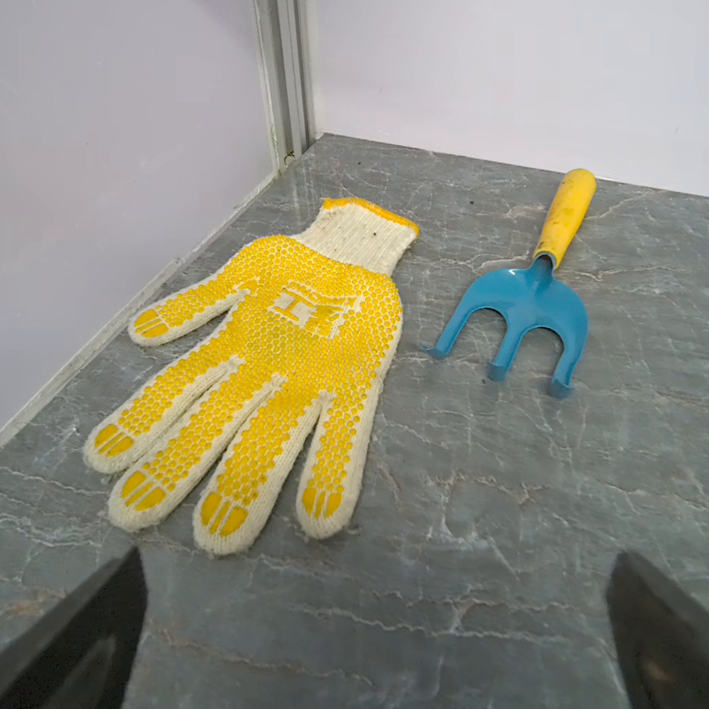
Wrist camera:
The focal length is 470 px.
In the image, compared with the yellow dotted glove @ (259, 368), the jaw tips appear lower.
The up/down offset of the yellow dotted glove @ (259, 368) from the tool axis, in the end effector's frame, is 5 cm down.
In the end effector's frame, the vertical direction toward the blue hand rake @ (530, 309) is down.
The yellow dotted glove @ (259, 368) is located 17 cm from the end effector's fingertips.
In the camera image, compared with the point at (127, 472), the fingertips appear lower.
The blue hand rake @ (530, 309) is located 21 cm from the end effector's fingertips.
